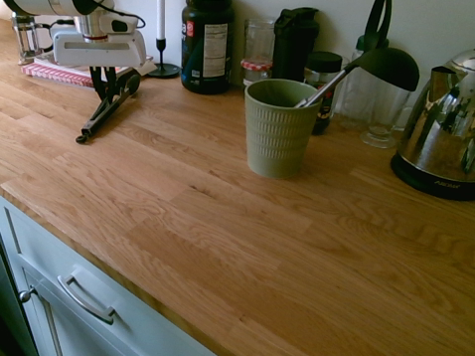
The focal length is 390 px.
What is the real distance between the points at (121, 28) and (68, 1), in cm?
14.0
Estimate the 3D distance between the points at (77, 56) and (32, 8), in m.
0.161
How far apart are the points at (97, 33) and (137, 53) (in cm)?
8.9
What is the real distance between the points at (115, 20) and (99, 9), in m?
0.036
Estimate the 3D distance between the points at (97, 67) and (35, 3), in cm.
20.4
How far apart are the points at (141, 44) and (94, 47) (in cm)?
10.1
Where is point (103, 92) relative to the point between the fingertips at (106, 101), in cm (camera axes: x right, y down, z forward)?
-0.4, -1.8, -1.7
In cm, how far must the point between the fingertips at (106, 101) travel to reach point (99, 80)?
6.1
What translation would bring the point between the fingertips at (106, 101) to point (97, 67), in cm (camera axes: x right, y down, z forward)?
-0.8, -6.9, -5.9
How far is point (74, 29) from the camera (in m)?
0.820
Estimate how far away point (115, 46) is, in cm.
81.9
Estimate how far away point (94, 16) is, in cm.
76.2
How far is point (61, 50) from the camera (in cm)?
83.5
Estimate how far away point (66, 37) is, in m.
0.817
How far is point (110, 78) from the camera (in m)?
0.866
